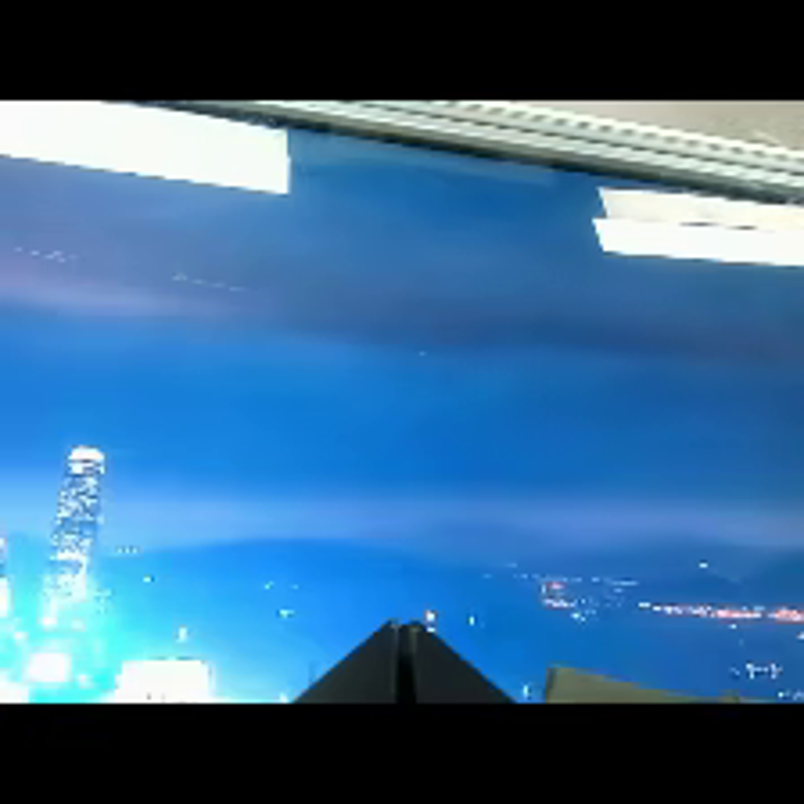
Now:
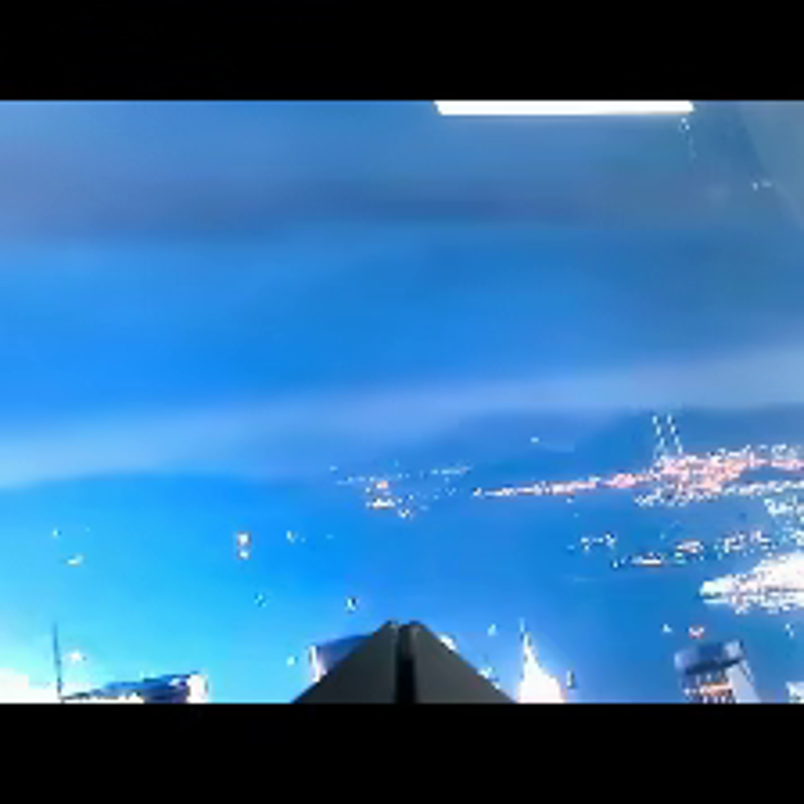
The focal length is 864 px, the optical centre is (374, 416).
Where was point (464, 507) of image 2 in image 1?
[631, 619]
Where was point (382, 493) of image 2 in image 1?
[555, 593]
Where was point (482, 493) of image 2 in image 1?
[650, 608]
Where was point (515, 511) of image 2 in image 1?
[681, 626]
